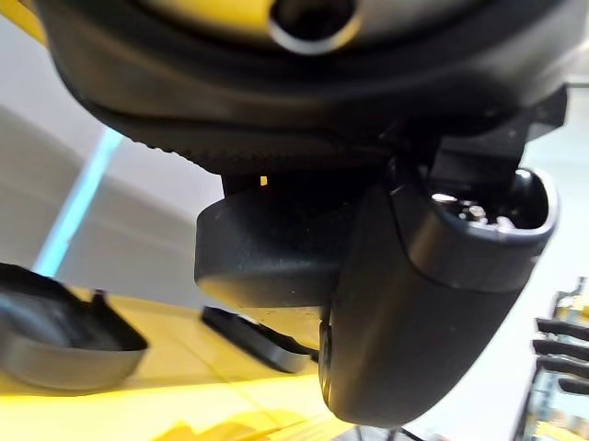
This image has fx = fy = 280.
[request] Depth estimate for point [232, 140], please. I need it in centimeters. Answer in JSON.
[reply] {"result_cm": 6.0}
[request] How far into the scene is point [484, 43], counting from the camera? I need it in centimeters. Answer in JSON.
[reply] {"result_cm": 4.5}
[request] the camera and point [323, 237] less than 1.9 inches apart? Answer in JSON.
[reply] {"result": false}
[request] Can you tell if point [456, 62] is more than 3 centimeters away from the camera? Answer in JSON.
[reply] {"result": true}
